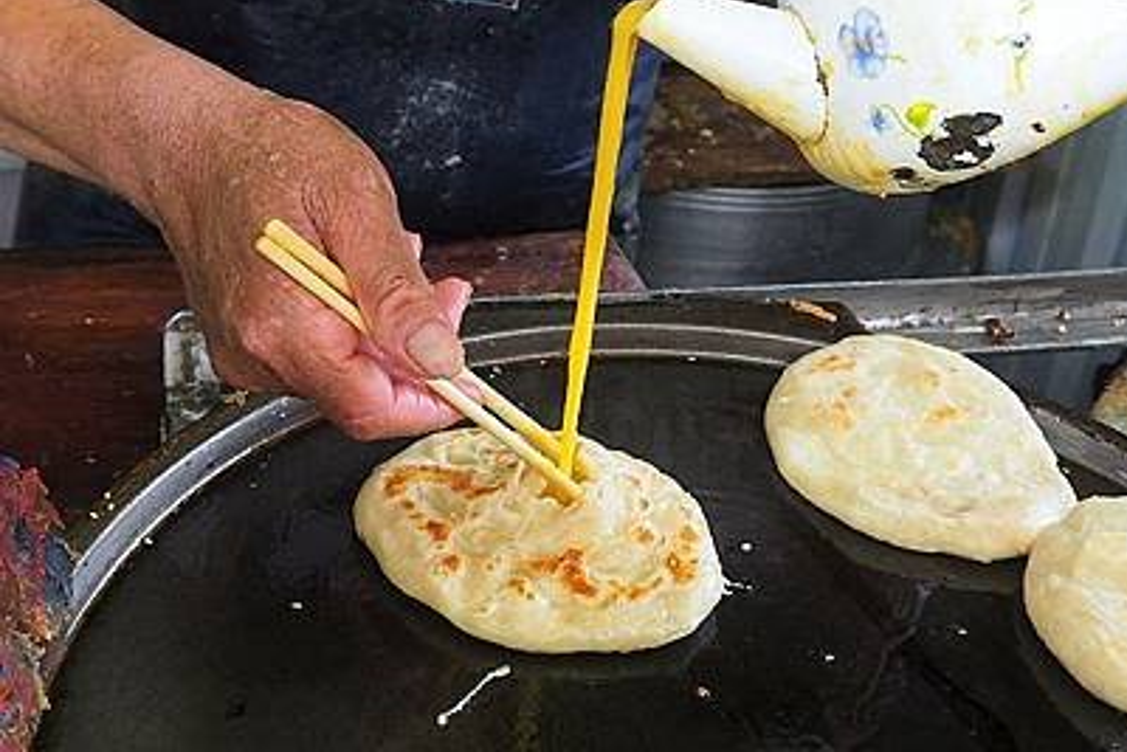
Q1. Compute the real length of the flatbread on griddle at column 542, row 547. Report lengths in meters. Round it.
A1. 0.13 m

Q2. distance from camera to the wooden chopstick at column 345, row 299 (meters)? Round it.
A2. 0.89 m

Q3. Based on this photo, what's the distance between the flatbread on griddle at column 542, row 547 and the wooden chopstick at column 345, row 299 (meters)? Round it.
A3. 0.13 m

